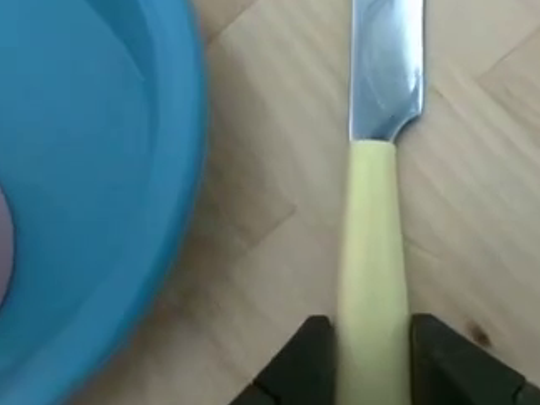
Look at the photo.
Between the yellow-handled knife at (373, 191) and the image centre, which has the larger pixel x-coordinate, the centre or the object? The object.
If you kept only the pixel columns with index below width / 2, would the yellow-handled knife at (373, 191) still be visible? No.
